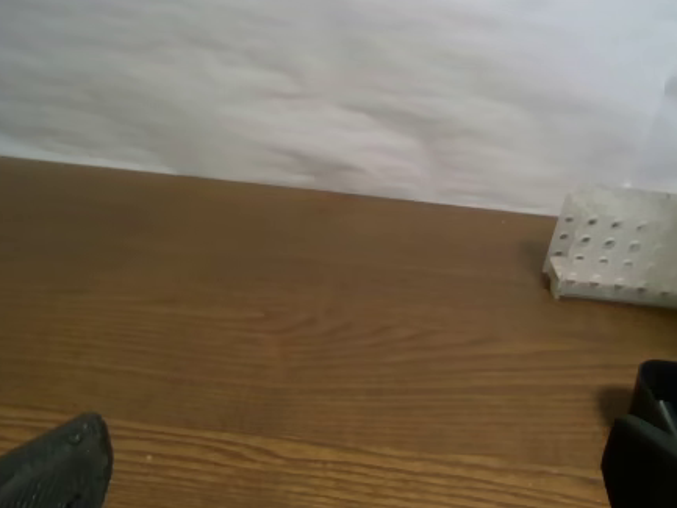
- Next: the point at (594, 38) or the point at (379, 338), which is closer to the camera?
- The point at (379, 338).
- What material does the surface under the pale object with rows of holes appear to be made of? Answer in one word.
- Wood
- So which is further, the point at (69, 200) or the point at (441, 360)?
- The point at (69, 200).
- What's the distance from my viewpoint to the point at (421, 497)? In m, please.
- 0.28 metres.
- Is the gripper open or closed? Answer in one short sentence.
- The gripper is open.
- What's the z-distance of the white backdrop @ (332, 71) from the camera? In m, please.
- 0.57 metres.
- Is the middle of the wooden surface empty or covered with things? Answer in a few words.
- Empty
